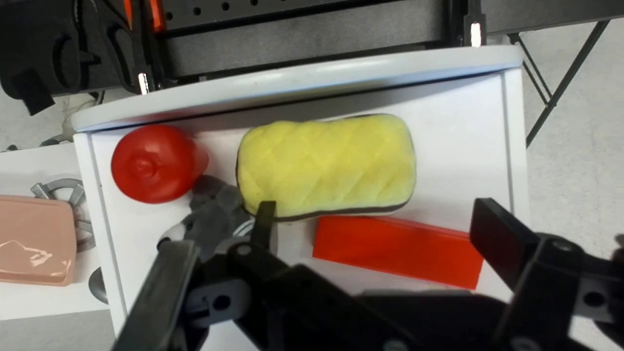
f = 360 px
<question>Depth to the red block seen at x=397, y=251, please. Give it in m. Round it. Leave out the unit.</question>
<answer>0.20</answer>
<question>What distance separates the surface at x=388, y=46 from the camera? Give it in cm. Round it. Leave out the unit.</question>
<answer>33</answer>
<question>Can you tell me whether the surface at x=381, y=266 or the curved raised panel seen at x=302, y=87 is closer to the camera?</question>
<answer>curved raised panel seen at x=302, y=87</answer>
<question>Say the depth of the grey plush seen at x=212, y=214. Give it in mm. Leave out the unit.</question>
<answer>166</answer>
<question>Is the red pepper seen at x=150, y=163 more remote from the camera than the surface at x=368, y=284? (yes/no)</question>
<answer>no</answer>
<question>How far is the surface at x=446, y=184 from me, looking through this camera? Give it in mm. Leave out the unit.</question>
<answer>204</answer>
